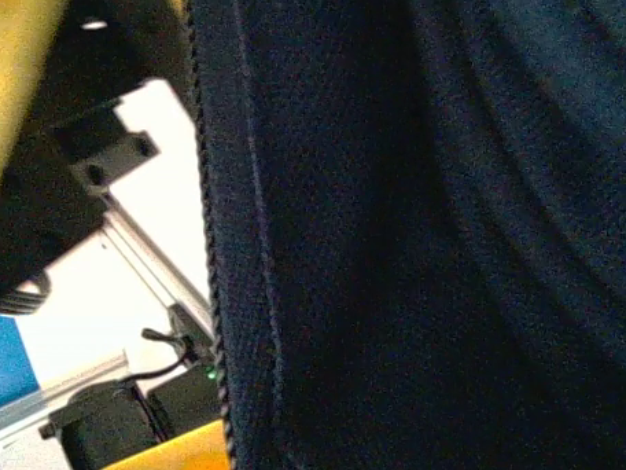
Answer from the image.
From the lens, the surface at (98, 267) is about 736 millimeters away.
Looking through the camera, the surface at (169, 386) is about 464 millimeters away.
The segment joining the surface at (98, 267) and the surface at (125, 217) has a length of 188 millimeters.
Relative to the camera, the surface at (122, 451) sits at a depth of 404 millimeters.
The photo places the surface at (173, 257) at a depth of 506 millimeters.
